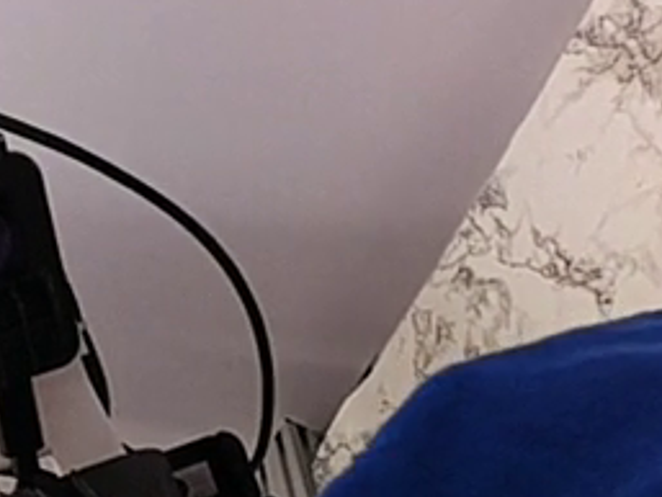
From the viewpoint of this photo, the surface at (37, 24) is 0.566 metres away.
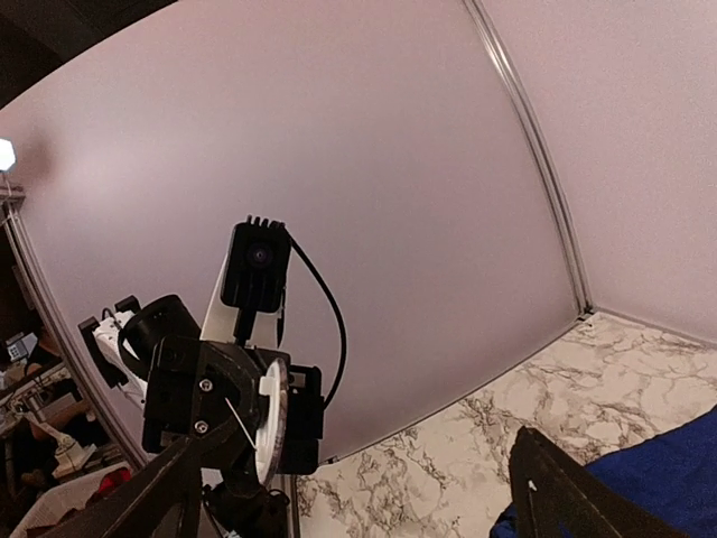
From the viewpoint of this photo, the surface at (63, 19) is 1.812 metres away.
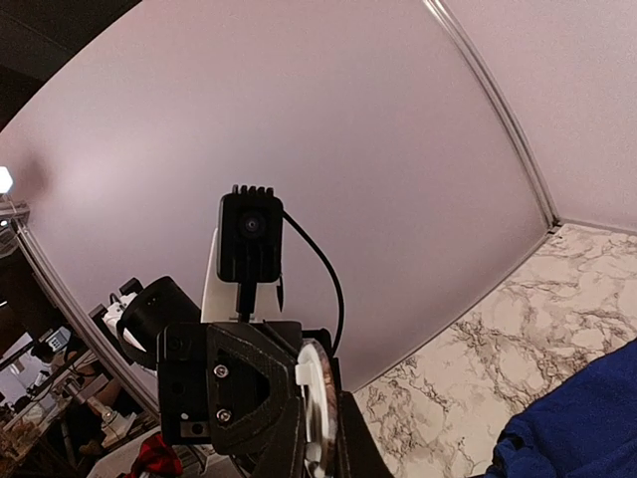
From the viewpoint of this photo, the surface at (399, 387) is 0.567 metres away.
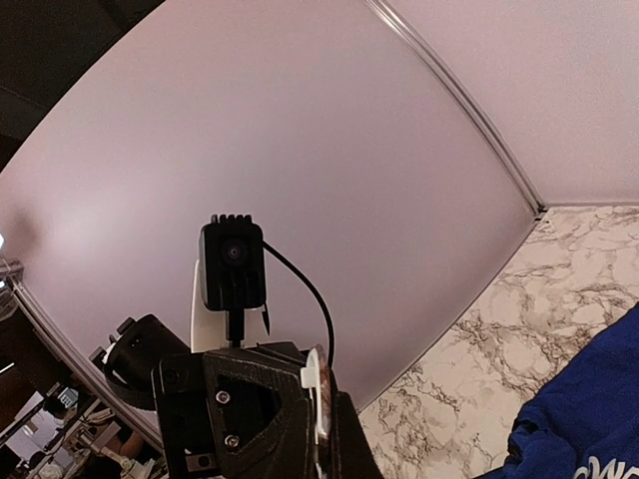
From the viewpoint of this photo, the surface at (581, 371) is 0.314 metres away.
